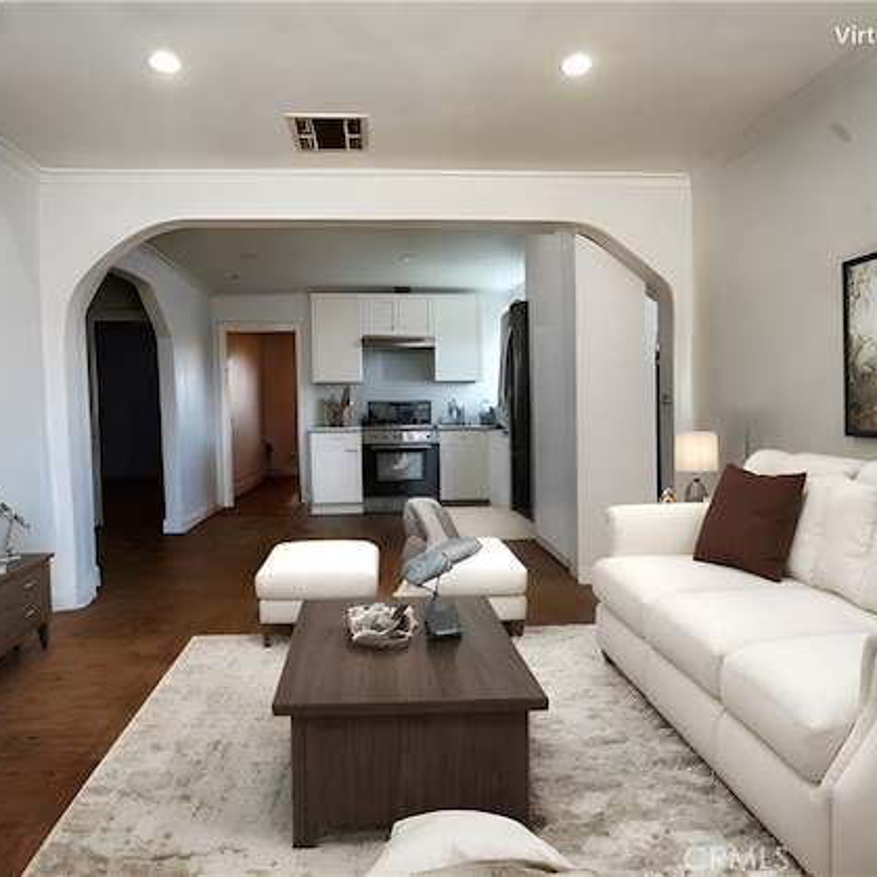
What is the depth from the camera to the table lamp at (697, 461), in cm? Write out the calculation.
Edges: (697, 430), (697, 502)
Real span across the line of sight ≈ 36.5 cm
Span in pixels = 502 − 430 = 72 px
Focal length ≈ 700 px
Distance = focal length × real span / span in pixels = 700 × 36.5 / 72 = 354.9 cm
